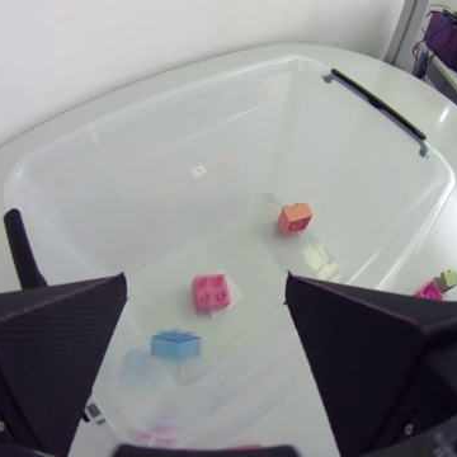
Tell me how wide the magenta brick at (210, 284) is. 1.4 in
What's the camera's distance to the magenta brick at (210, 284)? 11.4 in
